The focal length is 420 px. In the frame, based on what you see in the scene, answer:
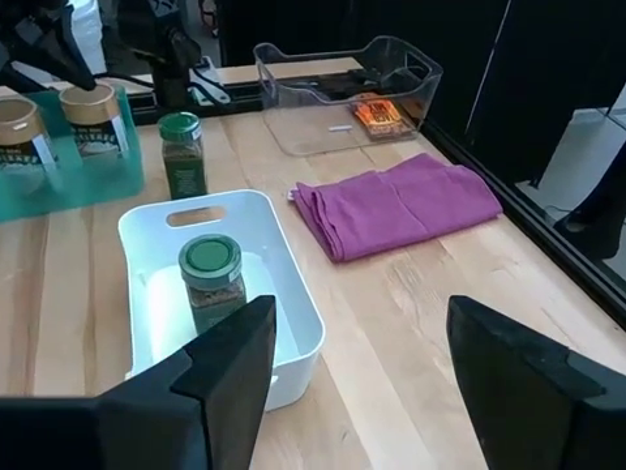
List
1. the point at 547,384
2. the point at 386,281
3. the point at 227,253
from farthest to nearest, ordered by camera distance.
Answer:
the point at 386,281 > the point at 227,253 > the point at 547,384

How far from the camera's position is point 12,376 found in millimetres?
351

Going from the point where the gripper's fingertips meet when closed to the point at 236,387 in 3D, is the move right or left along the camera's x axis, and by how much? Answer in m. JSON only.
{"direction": "left", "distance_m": 0.025}

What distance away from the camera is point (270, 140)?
0.642 metres

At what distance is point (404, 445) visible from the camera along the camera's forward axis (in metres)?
0.327

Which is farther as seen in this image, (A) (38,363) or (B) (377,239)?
(B) (377,239)

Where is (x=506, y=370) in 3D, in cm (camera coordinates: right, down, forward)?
(3.5, 2.5, 7.6)

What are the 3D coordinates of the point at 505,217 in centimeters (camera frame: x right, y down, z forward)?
(24.7, -2.3, 53.8)

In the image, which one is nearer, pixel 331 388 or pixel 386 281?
pixel 331 388

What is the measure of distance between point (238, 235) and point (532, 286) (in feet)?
1.056

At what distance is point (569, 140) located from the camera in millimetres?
2416

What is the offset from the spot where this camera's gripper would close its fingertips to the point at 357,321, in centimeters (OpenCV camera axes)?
(3.2, 6.5, 30.2)

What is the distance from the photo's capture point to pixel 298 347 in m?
0.376

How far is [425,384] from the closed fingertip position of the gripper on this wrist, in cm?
29.3

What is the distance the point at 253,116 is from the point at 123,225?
0.371 meters

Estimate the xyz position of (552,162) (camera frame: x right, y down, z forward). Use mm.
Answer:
(1276, -386, 2227)

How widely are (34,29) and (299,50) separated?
45.97 inches

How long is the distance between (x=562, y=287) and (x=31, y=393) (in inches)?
20.38

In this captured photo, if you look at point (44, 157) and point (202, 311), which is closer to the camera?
point (202, 311)

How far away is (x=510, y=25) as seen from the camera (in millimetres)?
1427

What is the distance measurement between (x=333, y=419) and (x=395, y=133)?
455mm

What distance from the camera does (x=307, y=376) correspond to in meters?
0.320

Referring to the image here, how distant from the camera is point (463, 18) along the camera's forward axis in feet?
4.528

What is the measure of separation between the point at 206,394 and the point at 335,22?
1.470 metres

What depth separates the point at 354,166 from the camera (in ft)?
1.974

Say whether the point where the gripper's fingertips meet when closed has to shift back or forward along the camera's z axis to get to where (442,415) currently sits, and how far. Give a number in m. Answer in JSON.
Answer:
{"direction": "forward", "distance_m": 0.238}

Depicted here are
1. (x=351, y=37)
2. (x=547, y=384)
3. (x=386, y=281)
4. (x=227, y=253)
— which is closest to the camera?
(x=547, y=384)
